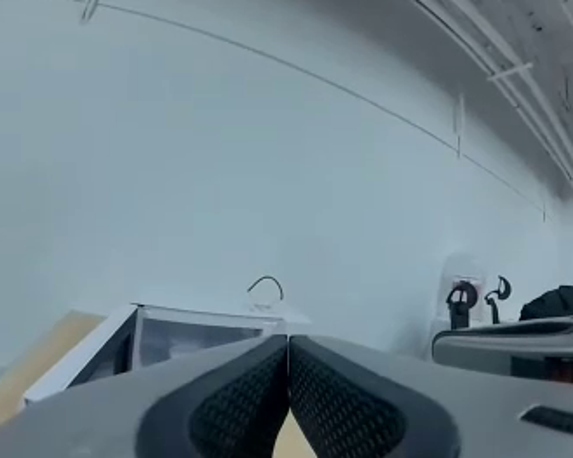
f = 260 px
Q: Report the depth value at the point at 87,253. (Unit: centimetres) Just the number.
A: 84.0
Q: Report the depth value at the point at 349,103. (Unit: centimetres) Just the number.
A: 135.6
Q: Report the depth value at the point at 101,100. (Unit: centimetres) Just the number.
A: 83.6
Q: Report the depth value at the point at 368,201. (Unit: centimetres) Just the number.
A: 140.9
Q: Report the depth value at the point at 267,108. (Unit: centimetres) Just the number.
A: 115.0
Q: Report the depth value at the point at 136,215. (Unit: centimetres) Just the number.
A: 91.9
